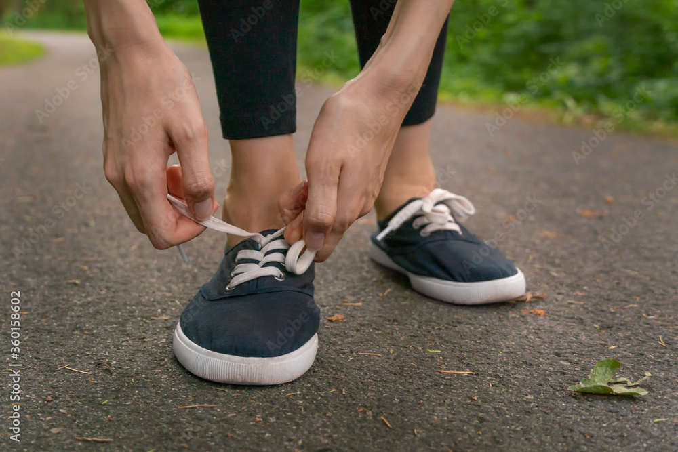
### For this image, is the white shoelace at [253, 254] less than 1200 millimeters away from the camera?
Yes.

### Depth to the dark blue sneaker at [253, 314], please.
Approx. 538 millimeters.

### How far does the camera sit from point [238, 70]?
Approx. 571 millimeters.

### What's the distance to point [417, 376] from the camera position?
Approx. 537 millimeters.

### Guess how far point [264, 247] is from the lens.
Approx. 571 millimeters.

